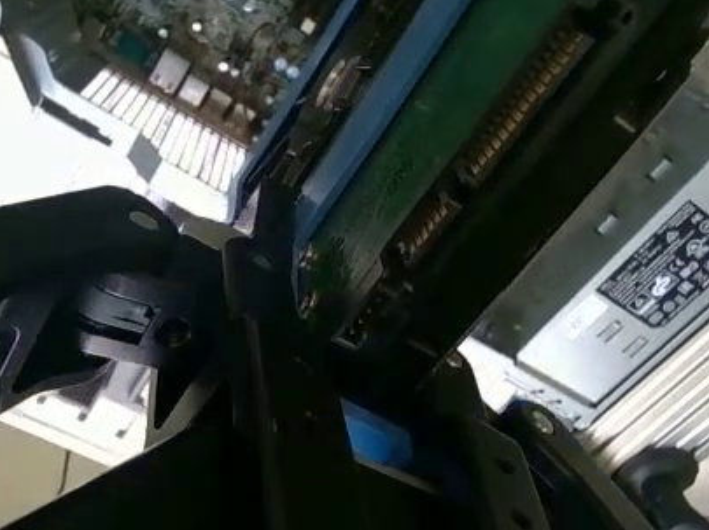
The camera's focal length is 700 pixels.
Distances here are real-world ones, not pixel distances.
As the crow flies, the spot at (x=578, y=404) to the spot at (x=463, y=111) is 345mm.
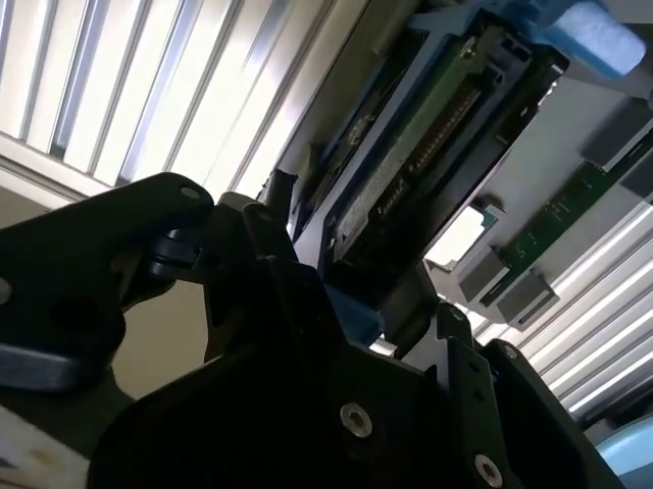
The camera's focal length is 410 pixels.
As the crow flies, the spot at (x=131, y=38) to the spot at (x=434, y=118) is 196mm.
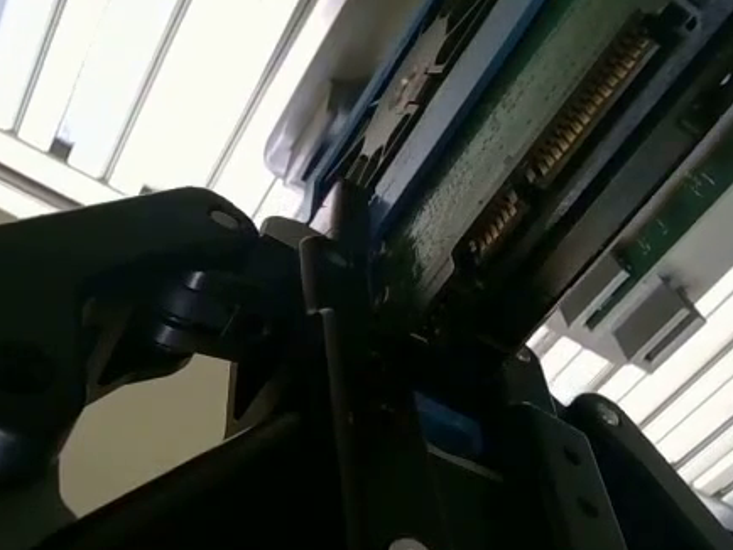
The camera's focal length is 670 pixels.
As the crow flies, the spot at (x=331, y=4) to the spot at (x=585, y=336) is 188mm.
